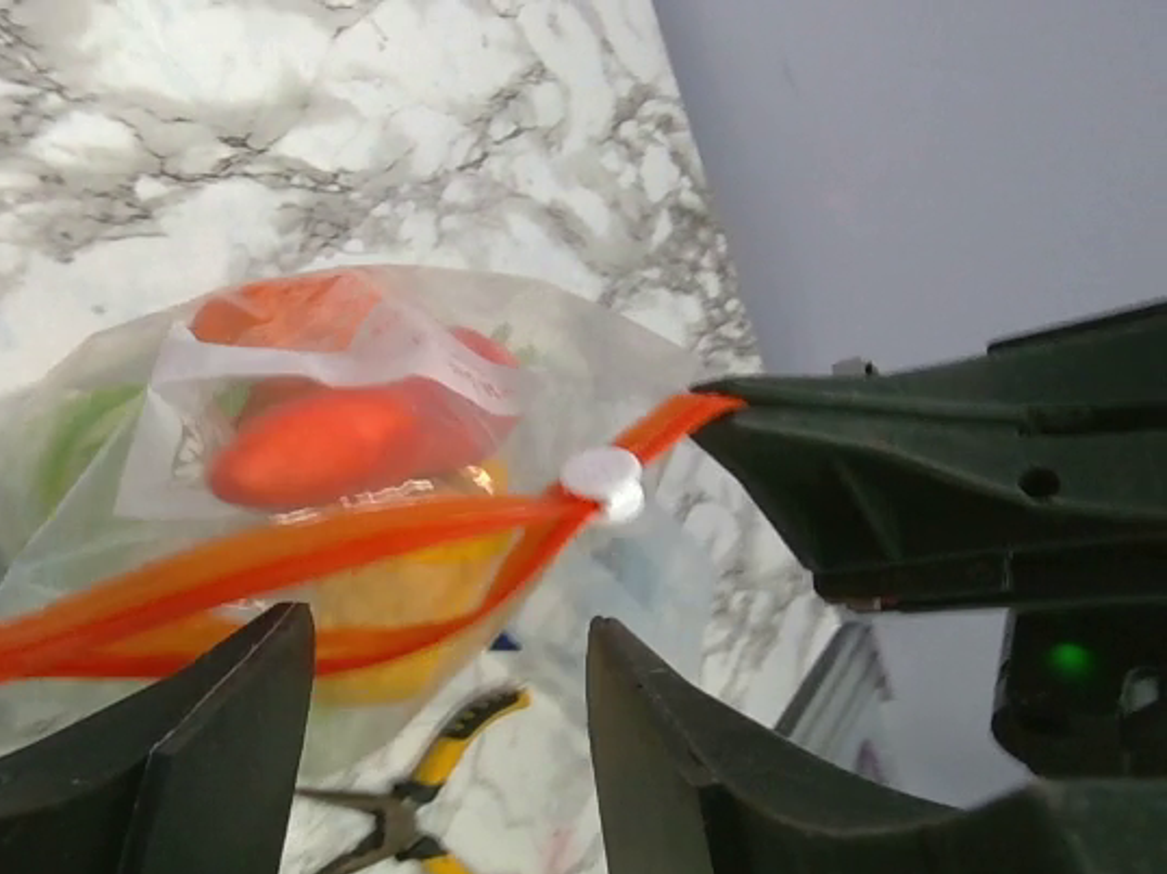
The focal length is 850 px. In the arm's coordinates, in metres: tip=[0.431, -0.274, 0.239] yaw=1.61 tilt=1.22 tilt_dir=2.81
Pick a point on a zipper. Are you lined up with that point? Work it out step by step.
Zipper: at (280, 551)
Where the gripper would land if lowered straight down: (343, 645)
Gap right in the image ≈ -0.021 m
Gap up in the image ≈ 0.016 m
Image right, in the arm's axes = (cos(yaw), sin(yaw)) = (cos(1.61), sin(1.61)) = (-0.039, 0.999)
Image up, in the arm's axes = (-sin(yaw), cos(yaw)) = (-0.999, -0.039)
Move = gap right × image right + gap up × image up = -0.021 × (-0.039, 0.999) + 0.016 × (-0.999, -0.039) = (-0.015, -0.022) m
Target = tip + move = (0.431, -0.274) + (-0.015, -0.022) = (0.416, -0.296) m
Distance to move = √((-0.015)² + (-0.022)²) = 0.027 m
Lined up (within 0.02 m)? 0.027 ≥ 0.02, so no
